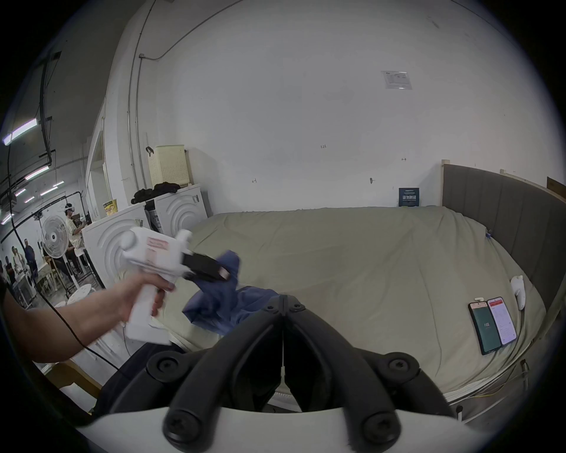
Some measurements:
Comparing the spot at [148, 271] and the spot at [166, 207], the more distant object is the spot at [166, 207].
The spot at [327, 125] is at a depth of 1084 millimetres.
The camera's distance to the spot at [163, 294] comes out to 235 millimetres.
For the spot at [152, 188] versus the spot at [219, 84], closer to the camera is the spot at [219, 84].
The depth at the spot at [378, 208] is 1026 millimetres.
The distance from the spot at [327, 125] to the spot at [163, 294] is 1344 millimetres.
